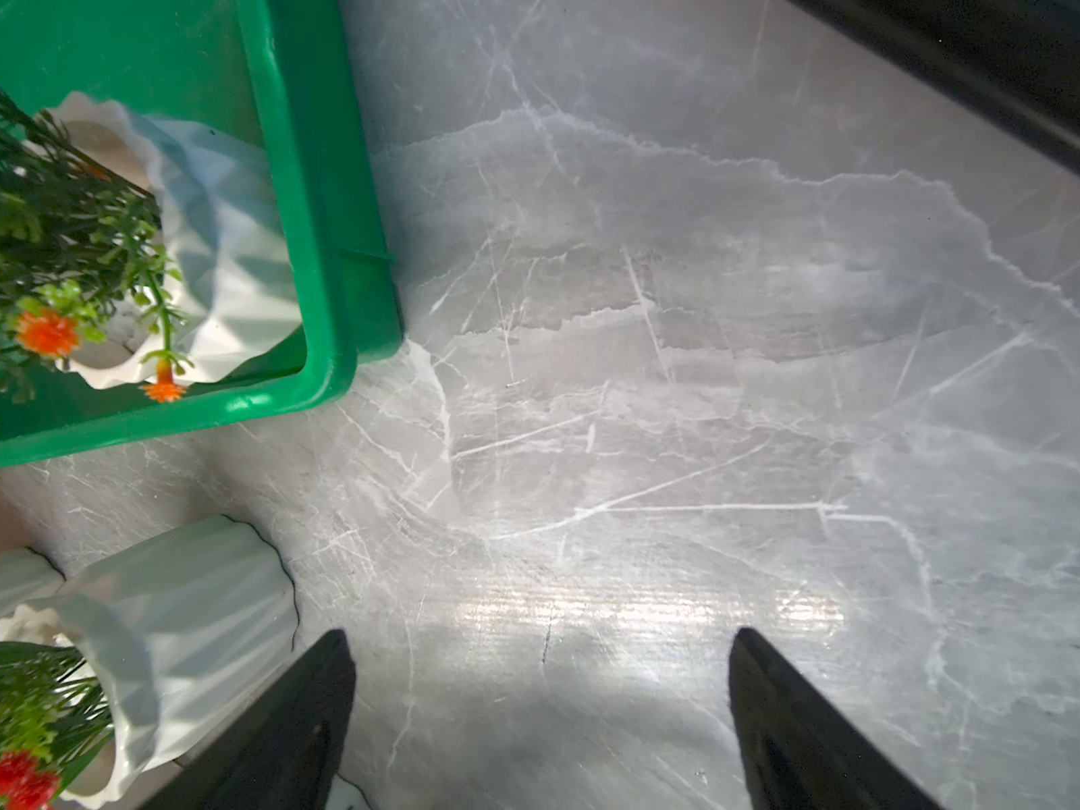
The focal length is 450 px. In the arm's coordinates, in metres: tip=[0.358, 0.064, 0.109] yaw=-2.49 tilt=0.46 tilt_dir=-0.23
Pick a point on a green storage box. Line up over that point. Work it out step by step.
Green storage box: at (191, 55)
Where the gripper would land: (612, 499)
Gap right in the picture ≈ -0.208 m
Gap up in the picture ≈ 0.186 m
Picture right, in the arm's axes = (cos(yaw), sin(yaw)) = (cos(-2.49), sin(-2.49)) = (-0.795, -0.606)
Picture up, in the arm's axes = (-sin(yaw), cos(yaw)) = (0.606, -0.795)
Move = gap right * picture right + gap up * picture up = -0.208 * (-0.795, -0.606) + 0.186 * (0.606, -0.795) = (0.278, -0.022) m
New position = tip + move = (0.358, 0.064) + (0.278, -0.022) = (0.636, 0.042) m
Length of the move = sqrt(0.278^2 + (-0.022)^2) = 0.279 m
Lined up to begin with (within 0.02 m)? 0.279 >= 0.02, so no
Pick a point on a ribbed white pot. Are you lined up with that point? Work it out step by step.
Ribbed white pot: at (177, 617)
Where the gripper would land: (612, 499)
Gap right in the picture ≈ -0.178 m
Gap up in the picture ≈ -0.053 m
Picture right, in the arm's axes = (cos(yaw), sin(yaw)) = (cos(-2.49), sin(-2.49)) = (-0.795, -0.606)
Picture up, in the arm's axes = (-sin(yaw), cos(yaw)) = (0.606, -0.795)
Move = gap right * picture right + gap up * picture up = -0.178 * (-0.795, -0.606) + (-0.053) * (0.606, -0.795) = (0.109, 0.150) m
New position = tip + move = (0.358, 0.064) + (0.109, 0.150) = (0.467, 0.214) m
Length of the move = sqrt(0.109^2 + 0.150^2) = 0.185 m
Lined up (within 0.02 m)? 0.185 >= 0.02, so no
